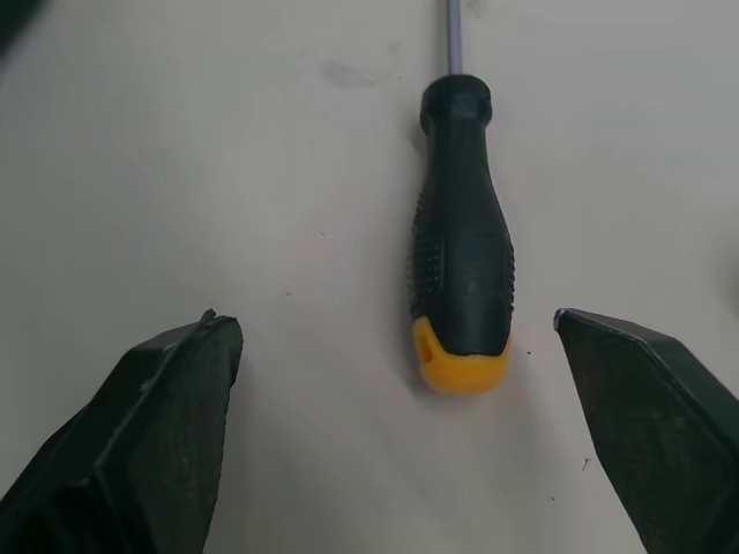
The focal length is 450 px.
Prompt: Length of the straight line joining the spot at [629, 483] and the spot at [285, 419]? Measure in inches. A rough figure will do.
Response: 3 in

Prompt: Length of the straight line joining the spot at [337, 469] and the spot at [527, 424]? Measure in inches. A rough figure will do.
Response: 2 in

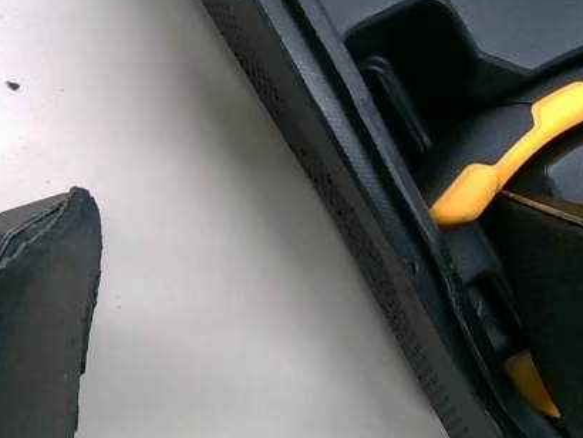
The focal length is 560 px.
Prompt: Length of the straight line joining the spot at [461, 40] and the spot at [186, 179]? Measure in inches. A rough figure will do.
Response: 2 in

